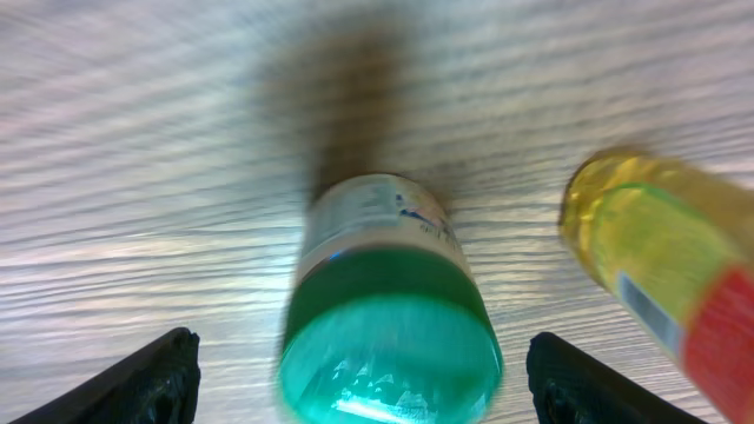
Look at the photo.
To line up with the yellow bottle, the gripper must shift right.
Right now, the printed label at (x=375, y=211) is 5 cm from the gripper tips.
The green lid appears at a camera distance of 10 cm.
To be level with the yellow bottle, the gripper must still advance 5 cm.
